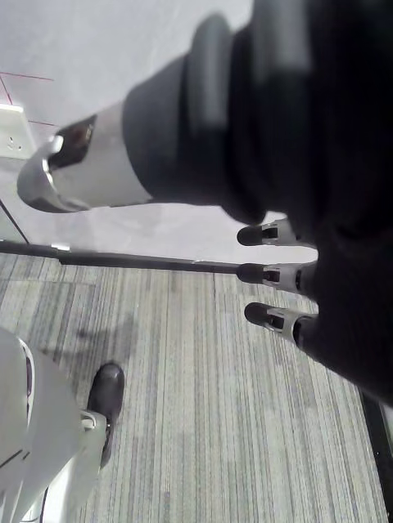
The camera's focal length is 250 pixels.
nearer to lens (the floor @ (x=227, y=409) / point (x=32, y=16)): Point (x=32, y=16).
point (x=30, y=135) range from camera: 352 mm.
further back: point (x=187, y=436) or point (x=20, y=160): Point (x=187, y=436).
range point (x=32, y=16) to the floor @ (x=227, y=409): 768 mm.
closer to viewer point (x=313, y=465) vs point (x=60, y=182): Point (x=60, y=182).
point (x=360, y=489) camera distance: 580 mm.
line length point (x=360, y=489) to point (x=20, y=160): 1012 mm.
